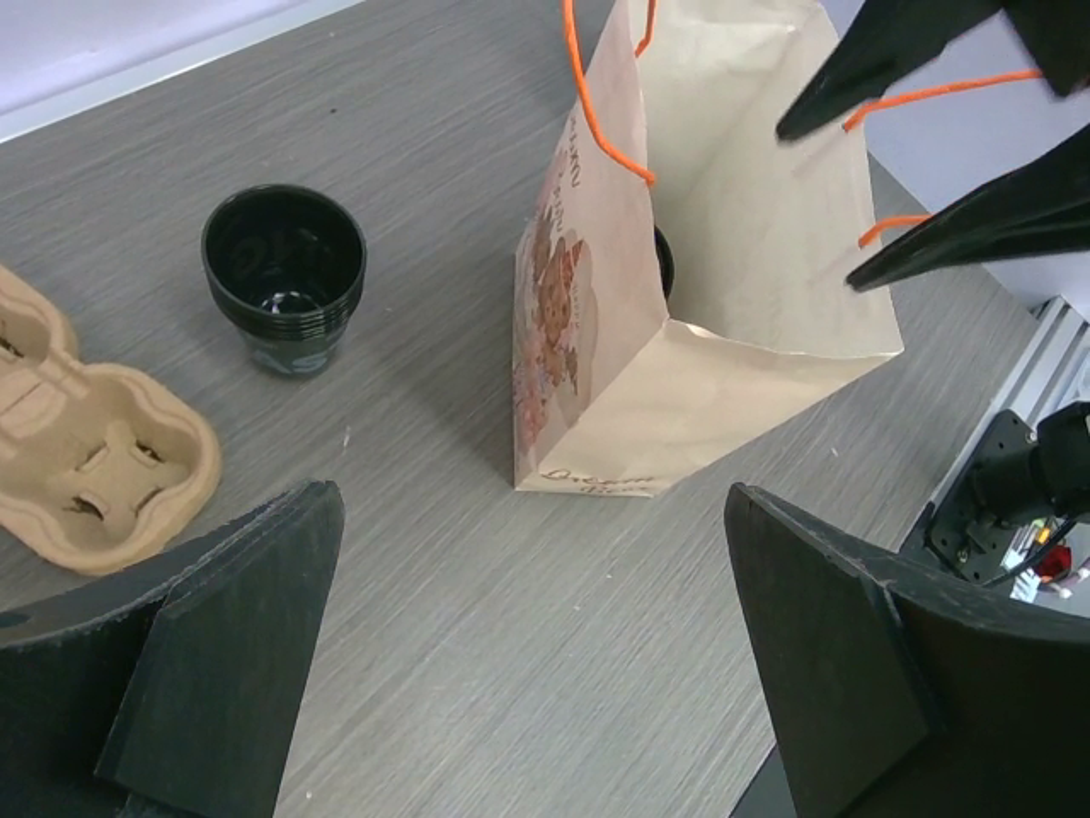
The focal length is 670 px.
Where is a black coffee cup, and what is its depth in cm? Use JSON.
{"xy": [285, 251], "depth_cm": 43.2}
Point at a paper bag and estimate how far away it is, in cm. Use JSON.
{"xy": [637, 391], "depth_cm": 32.5}
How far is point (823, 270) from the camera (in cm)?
34.4
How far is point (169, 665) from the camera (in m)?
0.080
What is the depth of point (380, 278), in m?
0.528
